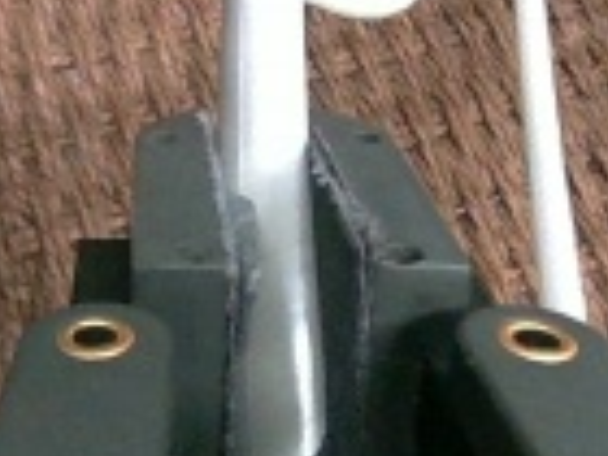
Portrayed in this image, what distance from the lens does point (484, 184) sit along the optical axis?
271 millimetres

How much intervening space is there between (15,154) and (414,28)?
12.6cm

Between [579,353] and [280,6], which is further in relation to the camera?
[280,6]

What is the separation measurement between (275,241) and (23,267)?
0.476 feet

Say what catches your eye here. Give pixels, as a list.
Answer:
- white hanger (275, 45)

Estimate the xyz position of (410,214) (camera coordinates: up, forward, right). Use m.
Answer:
(0.001, 0.089, 0.009)

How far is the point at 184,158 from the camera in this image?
4.06 inches

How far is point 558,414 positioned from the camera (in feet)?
0.221

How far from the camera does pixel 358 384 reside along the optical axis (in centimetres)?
8.3

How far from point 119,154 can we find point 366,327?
0.179 meters

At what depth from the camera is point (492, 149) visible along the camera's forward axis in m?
0.276

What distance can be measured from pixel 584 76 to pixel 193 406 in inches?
9.33

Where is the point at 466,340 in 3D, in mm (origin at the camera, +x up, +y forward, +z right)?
(-8, 75, 12)

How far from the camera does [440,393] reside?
7.8cm

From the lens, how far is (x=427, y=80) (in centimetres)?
28.1

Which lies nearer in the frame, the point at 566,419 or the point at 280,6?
the point at 566,419

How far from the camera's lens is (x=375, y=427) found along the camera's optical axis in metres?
0.083
